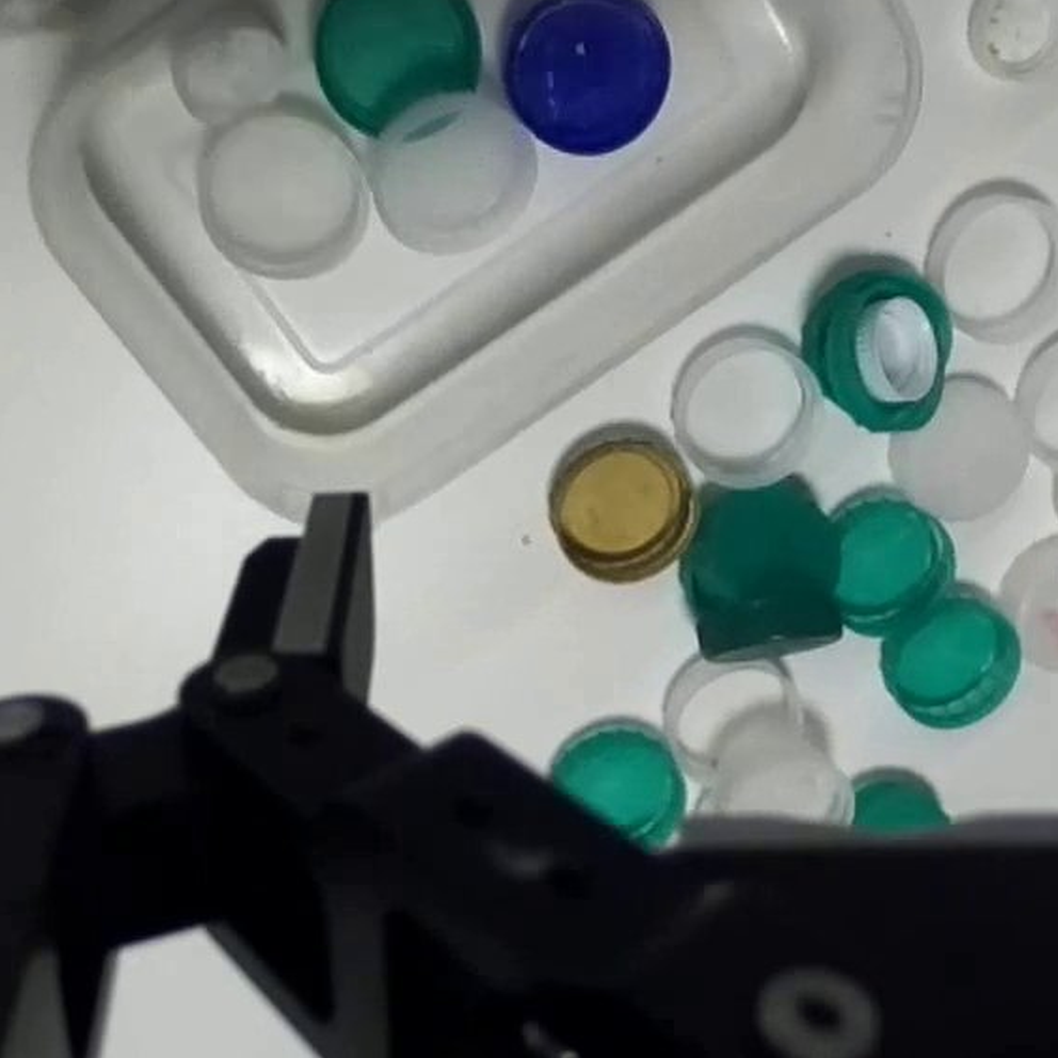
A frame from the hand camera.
Name the side of the dark blue cap seen at (590,42) where the green cap seen at (949,657) is, left or right. Answer: right
Which horizontal direction in the image must a gripper holding the dark blue cap seen at (590,42) go to deliver it to the green cap seen at (949,657), right or left? Answer: right
If the image is read out row by row starting from the top, is the dark blue cap seen at (590,42) reached before the green cap seen at (949,657)? Answer: yes
Which side edge of the frame is the teal cap seen at (891,535) closest to: left or right? Answer: right
Treated as a south-up map, would the dark blue cap seen at (590,42) lie to the south of the green cap seen at (949,657)? Answer: yes
